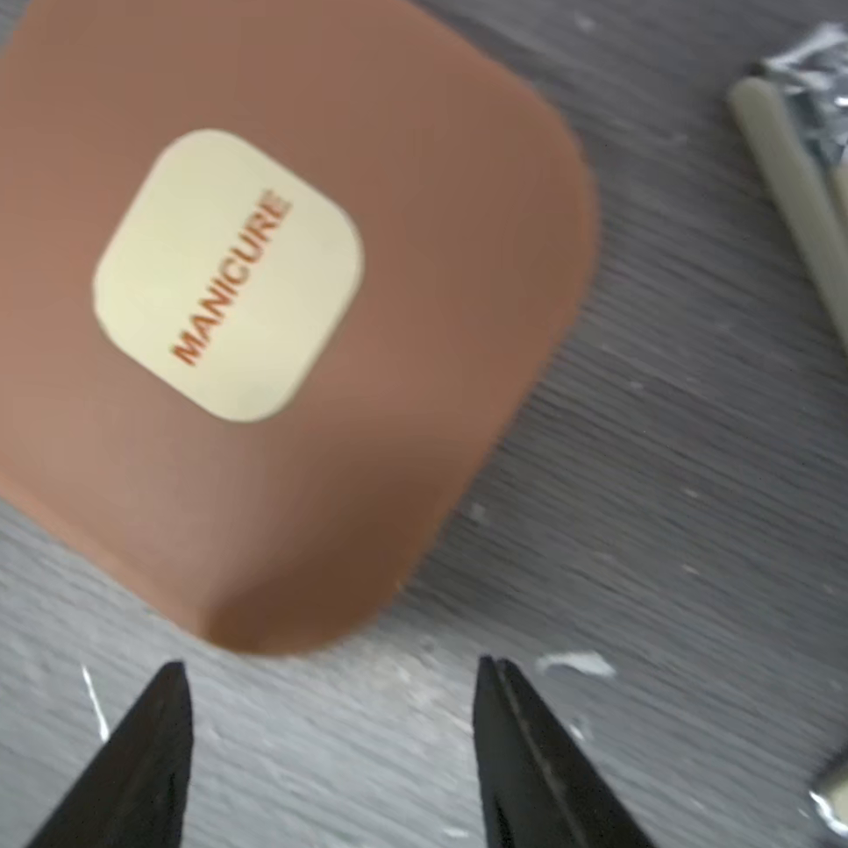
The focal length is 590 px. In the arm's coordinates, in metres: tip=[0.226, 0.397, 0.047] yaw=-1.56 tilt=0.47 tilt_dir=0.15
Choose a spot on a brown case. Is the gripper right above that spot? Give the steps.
Brown case: pixel (240, 264)
Spot straight below the gripper: (372, 601)
Offset right in the picture: about -0.020 m
Offset up in the picture: about 0.063 m
Picture right, in the arm's axes = (cos(yaw), sin(yaw)) = (cos(-1.56), sin(-1.56)) = (0.011, -1.000)
Picture up, in the arm's axes = (-sin(yaw), cos(yaw)) = (1.000, 0.011)
Move = offset right * picture right + offset up * picture up = -0.020 * (0.011, -1.000) + 0.063 * (1.000, 0.011) = (0.063, 0.021) m
Goal = tip + move = (0.226, 0.397) + (0.063, 0.021) = (0.289, 0.418) m
Length of the move = sqrt(0.063^2 + 0.021^2) = 0.066 m
Lined up (within 0.02 m)? 0.066 >= 0.02, so no
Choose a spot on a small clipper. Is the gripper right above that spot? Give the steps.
Small clipper: pixel (825, 124)
Spot straight below the gripper: (372, 601)
Offset right in the picture: about 0.083 m
Offset up in the picture: about 0.089 m
Picture right, in the arm's axes = (cos(yaw), sin(yaw)) = (cos(-1.56), sin(-1.56)) = (0.011, -1.000)
Picture up, in the arm's axes = (-sin(yaw), cos(yaw)) = (1.000, 0.011)
Move = offset right * picture right + offset up * picture up = 0.083 * (0.011, -1.000) + 0.089 * (1.000, 0.011) = (0.090, -0.082) m
Goal = tip + move = (0.226, 0.397) + (0.090, -0.082) = (0.316, 0.315) m
Length of the move = sqrt(0.090^2 + (-0.082)^2) = 0.122 m
Lined up (within 0.02 m)? 0.122 >= 0.02, so no
